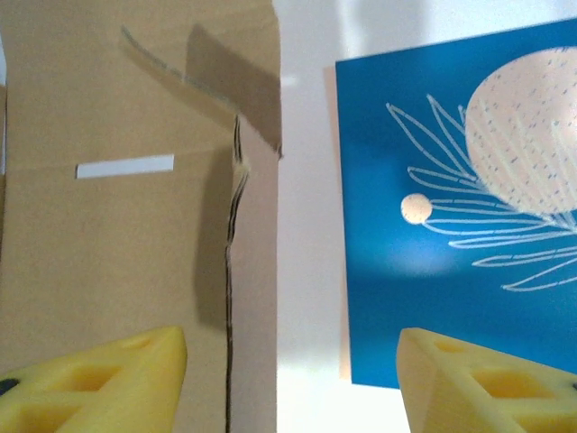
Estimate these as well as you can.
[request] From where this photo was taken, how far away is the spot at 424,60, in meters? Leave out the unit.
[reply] 0.41
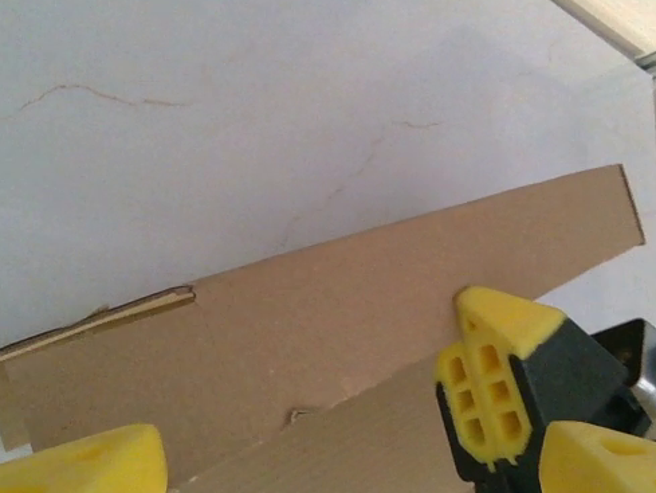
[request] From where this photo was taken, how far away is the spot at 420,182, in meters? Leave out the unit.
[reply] 0.44
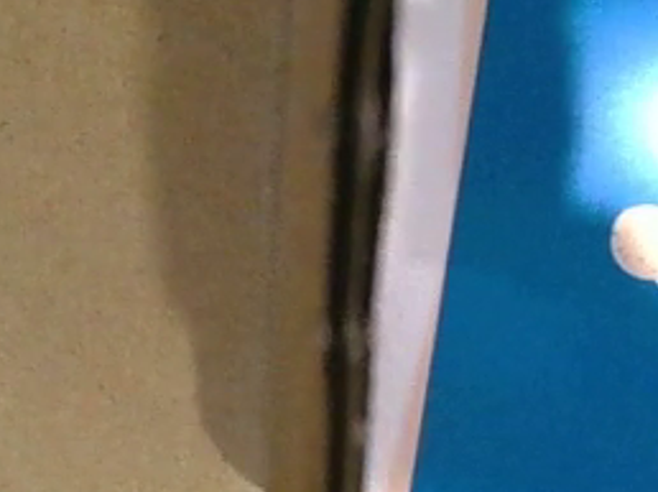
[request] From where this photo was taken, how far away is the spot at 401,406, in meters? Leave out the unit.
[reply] 0.54
